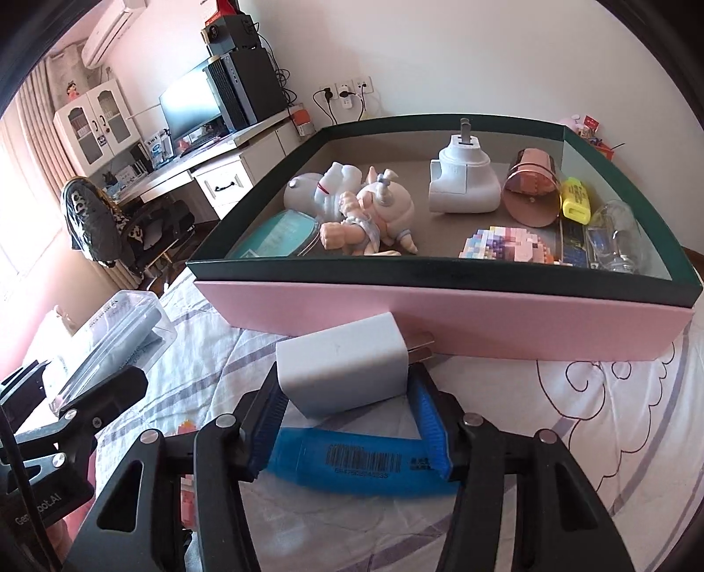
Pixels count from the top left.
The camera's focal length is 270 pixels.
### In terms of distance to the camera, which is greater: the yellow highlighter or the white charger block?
yellow highlighter

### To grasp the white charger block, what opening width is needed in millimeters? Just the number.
49

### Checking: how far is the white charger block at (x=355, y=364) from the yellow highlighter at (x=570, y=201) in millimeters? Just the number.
168

